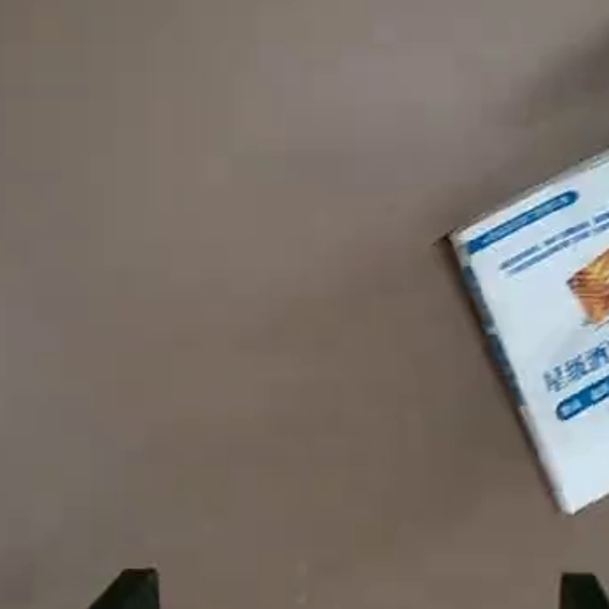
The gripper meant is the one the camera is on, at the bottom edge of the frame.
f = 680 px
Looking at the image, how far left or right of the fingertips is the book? Right 14.2 centimeters.
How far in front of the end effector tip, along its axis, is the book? 34.8 centimeters.
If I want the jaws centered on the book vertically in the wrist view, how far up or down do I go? Up 6.8 centimeters.
